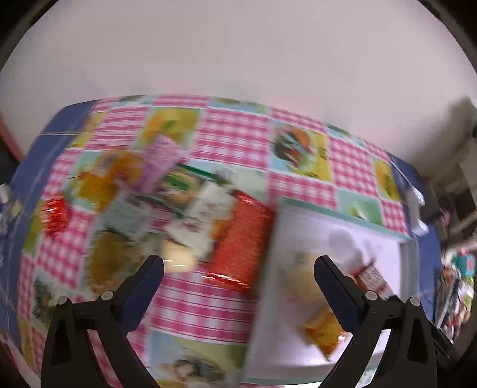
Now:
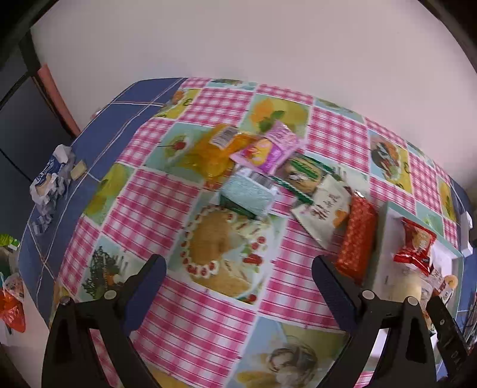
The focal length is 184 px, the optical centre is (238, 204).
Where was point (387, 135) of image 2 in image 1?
[299, 121]
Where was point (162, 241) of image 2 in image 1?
[72, 267]
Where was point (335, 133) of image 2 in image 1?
[229, 133]
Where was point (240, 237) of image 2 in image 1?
[126, 257]
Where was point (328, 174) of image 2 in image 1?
[208, 181]
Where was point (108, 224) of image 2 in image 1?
[39, 257]
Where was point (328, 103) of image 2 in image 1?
[227, 101]
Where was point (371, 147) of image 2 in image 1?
[275, 139]
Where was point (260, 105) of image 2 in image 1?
[153, 119]
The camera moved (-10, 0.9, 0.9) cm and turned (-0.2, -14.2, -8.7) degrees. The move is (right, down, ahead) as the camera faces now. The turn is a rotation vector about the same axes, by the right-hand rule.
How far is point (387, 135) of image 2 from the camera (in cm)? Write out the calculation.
Match in image 1: (299, 121)
Lens distortion: too large to triangulate
Depth by eye ≈ 27.4 cm
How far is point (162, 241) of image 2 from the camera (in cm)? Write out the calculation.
Match in image 1: (72, 267)
Lens distortion: too large to triangulate
Depth by eye ≈ 21.1 cm
